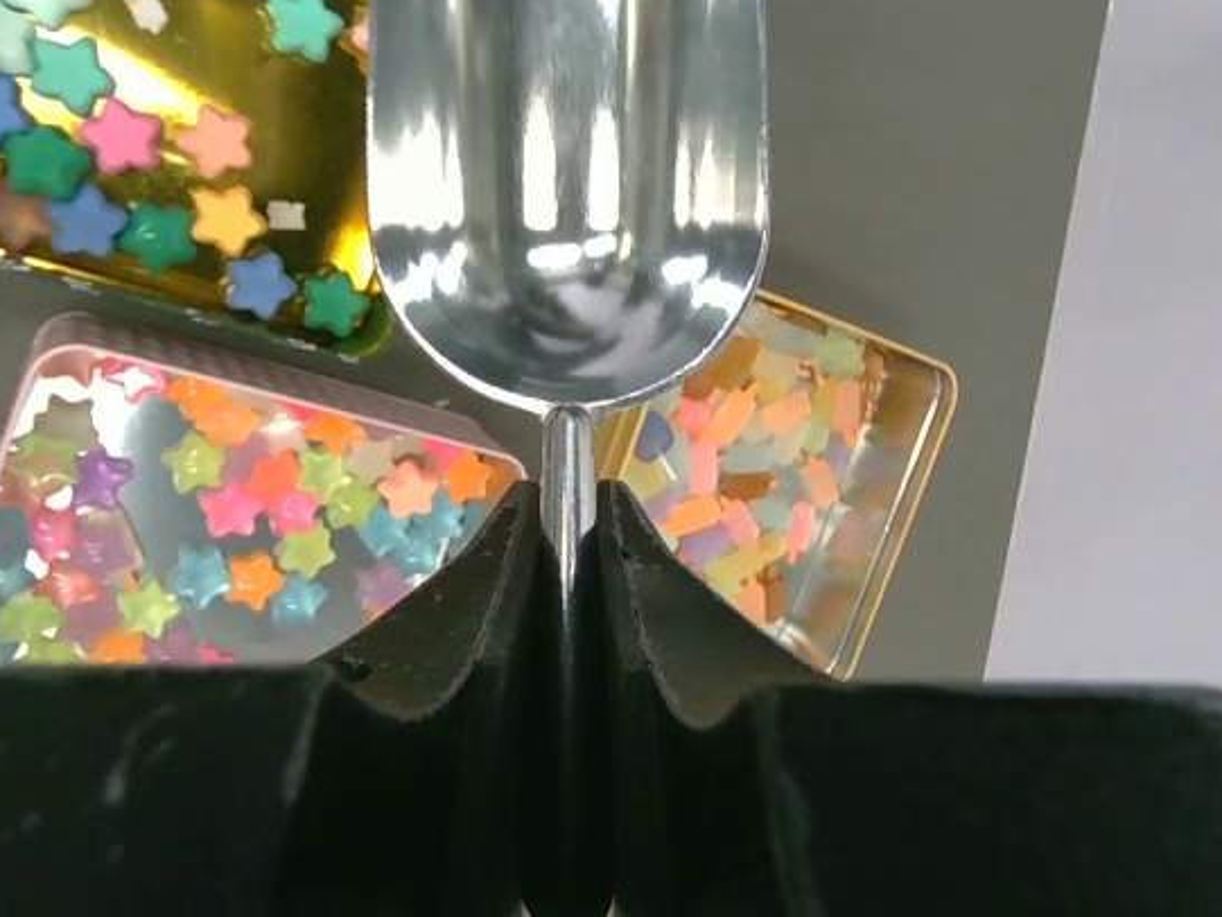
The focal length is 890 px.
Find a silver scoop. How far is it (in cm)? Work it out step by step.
Location: (572, 199)
Edges: (369, 215), (766, 215)
Span in the image = 766 - 369 = 397 px
Actual span ≈ 5.9 cm
Depth = focal length * actual span / span in the image = 890 * 5.9 / 397 = 13.2 cm
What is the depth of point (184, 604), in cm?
33.2
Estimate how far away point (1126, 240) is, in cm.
51.8
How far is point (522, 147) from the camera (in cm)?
13.7
